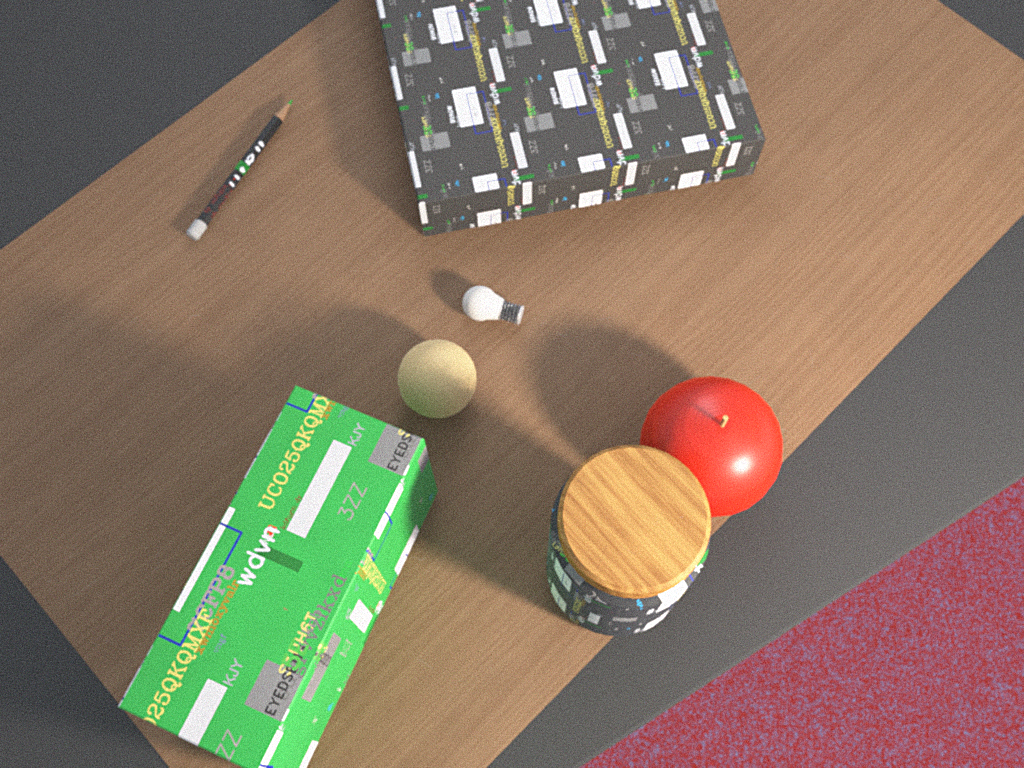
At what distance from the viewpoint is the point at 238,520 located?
18.33 inches

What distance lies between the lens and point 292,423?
19.00 inches

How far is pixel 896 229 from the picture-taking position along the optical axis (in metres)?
0.621

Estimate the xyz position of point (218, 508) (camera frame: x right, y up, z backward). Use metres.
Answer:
(-0.159, -0.067, -0.561)

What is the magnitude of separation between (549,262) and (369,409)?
0.138m

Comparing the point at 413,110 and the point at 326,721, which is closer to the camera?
the point at 326,721

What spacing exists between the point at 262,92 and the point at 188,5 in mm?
90

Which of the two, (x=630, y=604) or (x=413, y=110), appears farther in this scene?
(x=413, y=110)

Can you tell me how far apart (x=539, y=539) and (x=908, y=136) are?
0.345 metres

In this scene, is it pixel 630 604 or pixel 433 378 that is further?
pixel 433 378

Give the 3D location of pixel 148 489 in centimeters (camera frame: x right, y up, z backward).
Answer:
(-19.8, -5.8, -56.5)

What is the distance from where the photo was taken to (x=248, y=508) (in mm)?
468

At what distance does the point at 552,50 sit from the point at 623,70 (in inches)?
1.77

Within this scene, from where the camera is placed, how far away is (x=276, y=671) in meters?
0.441

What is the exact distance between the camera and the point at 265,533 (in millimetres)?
463

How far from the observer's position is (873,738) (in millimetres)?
1363

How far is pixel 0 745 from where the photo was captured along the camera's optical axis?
517 mm
